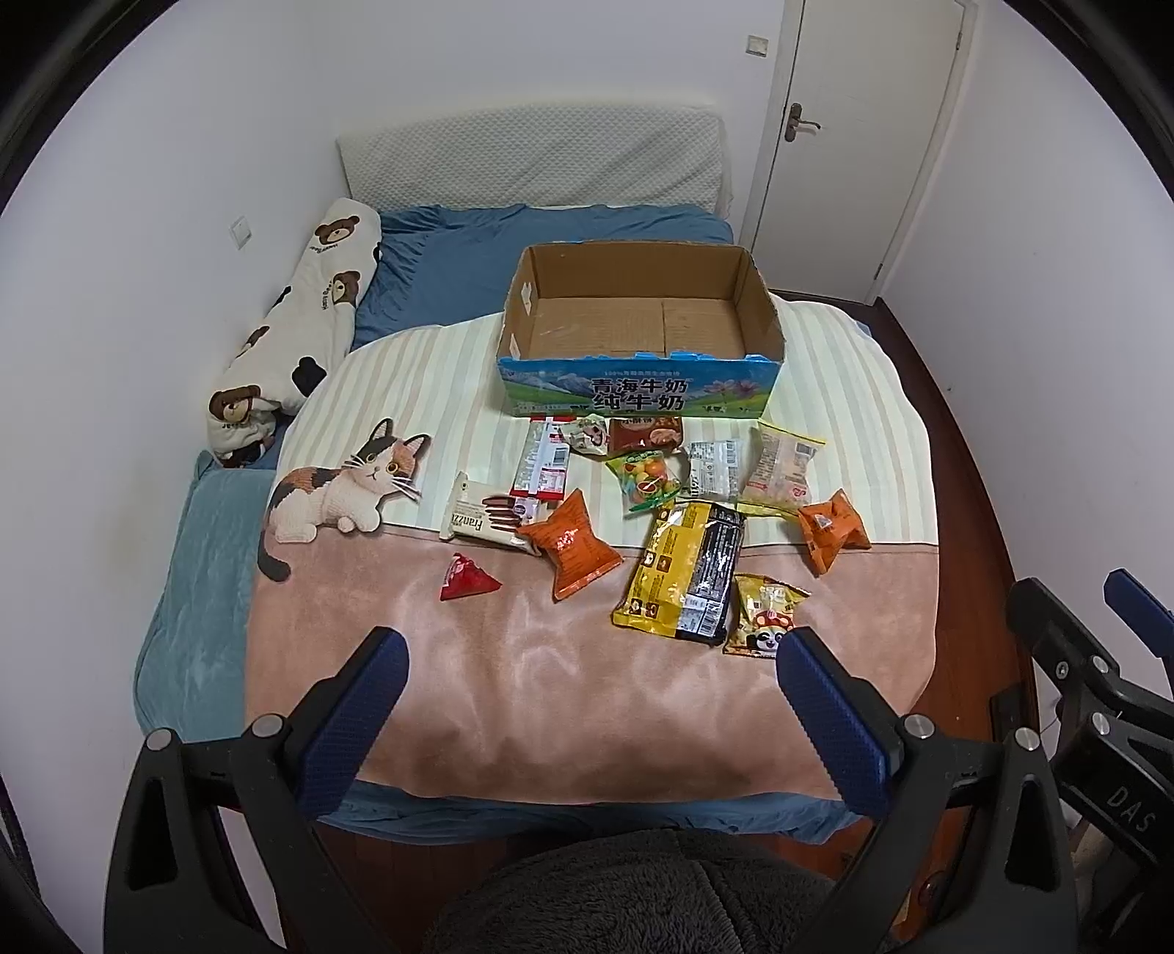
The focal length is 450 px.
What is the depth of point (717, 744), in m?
0.392
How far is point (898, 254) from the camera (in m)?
1.589
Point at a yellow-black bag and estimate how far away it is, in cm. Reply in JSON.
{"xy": [686, 572], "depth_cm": 45.0}
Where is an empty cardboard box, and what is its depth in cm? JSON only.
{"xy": [638, 321], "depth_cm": 62.7}
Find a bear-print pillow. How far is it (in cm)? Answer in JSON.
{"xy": [295, 332], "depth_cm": 97.9}
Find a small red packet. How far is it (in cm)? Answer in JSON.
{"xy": [467, 578], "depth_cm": 46.4}
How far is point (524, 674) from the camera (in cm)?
42.4
